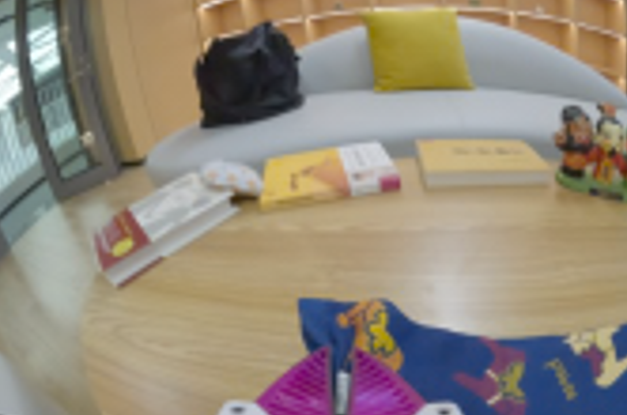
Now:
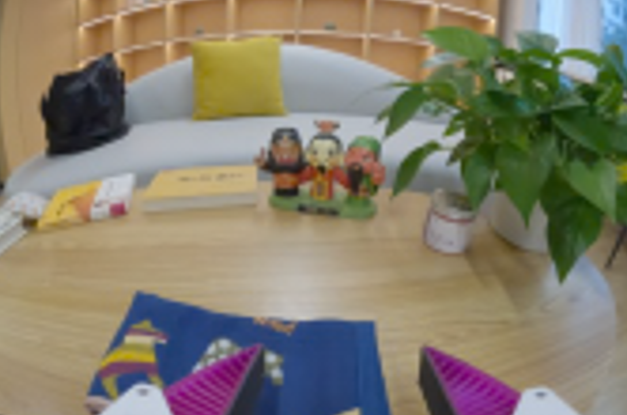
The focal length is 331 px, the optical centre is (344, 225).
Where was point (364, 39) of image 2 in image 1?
[511, 16]
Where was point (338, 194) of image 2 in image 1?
[614, 178]
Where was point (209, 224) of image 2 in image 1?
[518, 204]
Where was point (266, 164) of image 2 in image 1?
[563, 142]
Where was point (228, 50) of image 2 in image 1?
[405, 20]
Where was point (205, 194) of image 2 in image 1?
[501, 169]
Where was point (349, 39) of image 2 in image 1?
[497, 16]
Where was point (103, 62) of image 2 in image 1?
[263, 29]
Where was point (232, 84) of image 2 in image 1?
[416, 56]
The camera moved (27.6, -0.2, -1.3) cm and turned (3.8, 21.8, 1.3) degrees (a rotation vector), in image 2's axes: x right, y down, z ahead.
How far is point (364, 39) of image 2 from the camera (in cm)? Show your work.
Same point in image 1: (511, 16)
Lens distortion: too large to triangulate
Depth ≈ 248.4 cm
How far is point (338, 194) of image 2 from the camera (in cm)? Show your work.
Same point in image 1: (614, 178)
Lens distortion: too large to triangulate
Depth ≈ 56.4 cm
